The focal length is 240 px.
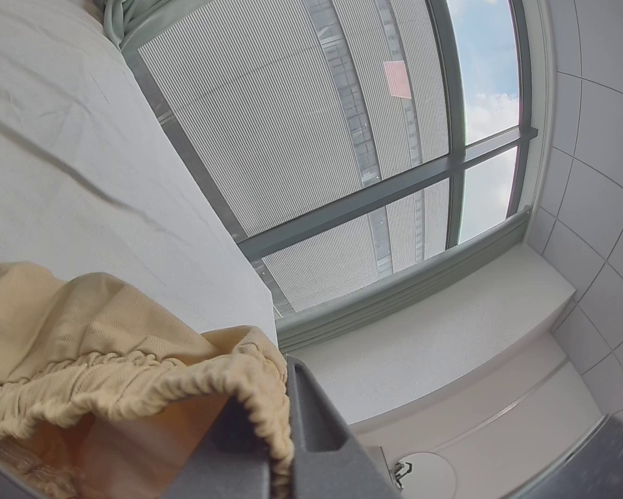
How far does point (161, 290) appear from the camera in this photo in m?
0.53

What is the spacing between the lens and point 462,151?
150.5 cm

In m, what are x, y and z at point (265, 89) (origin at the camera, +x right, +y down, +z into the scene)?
(-0.203, -0.782, 0.997)

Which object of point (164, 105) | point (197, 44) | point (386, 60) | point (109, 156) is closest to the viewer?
point (109, 156)

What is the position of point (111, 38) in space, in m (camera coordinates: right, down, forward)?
(-0.760, -0.843, 0.515)

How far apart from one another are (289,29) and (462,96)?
3.760 feet

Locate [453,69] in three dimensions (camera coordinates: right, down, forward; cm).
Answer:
(90.5, -105.3, 112.1)

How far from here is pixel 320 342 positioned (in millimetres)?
2056

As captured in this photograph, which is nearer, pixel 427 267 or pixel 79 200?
pixel 79 200

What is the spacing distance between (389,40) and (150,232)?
4.739 feet

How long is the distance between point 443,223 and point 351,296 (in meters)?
0.92

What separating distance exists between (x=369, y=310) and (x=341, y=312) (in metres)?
0.27

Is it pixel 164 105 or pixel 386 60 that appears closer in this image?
pixel 164 105

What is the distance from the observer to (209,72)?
863 millimetres

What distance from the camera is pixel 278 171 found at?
4.262 ft

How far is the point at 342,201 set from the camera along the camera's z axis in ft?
5.00

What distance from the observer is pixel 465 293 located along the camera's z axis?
2004mm

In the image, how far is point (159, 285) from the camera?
1.751 ft

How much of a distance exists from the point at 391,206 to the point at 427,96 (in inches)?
28.73

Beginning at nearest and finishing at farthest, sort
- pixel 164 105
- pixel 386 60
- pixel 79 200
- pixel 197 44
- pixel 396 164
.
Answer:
pixel 79 200 < pixel 197 44 < pixel 164 105 < pixel 386 60 < pixel 396 164

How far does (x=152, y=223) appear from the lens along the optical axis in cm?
58.9

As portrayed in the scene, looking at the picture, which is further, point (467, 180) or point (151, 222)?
point (467, 180)

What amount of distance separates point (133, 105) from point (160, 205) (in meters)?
0.44
